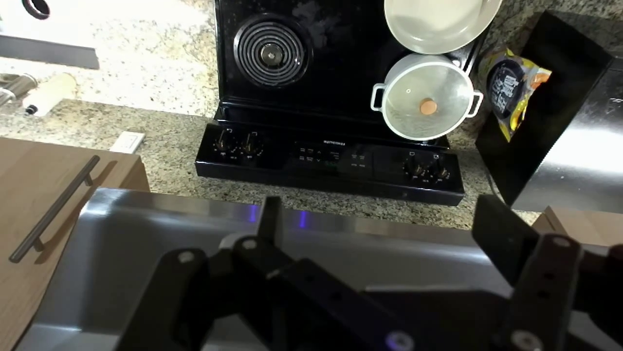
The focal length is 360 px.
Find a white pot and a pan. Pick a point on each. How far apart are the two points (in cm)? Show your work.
White pot: at (423, 61), depth ≈ 93.1 cm
Pan: at (437, 21), depth ≈ 94.2 cm
Offset across the image ≈ 11.6 cm
Depth offset = 94.2 − 93.1 = 1.1 cm
Straight-line distance = √(offset across the image² + depth offset²) = √(11.6² + 1.1²) = 11.7 cm
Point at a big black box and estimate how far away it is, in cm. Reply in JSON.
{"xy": [540, 126], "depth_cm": 93.0}
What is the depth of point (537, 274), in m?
0.094
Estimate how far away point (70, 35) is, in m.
1.201
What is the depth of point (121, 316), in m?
0.404
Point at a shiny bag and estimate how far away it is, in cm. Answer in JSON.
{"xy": [508, 93], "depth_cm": 92.2}
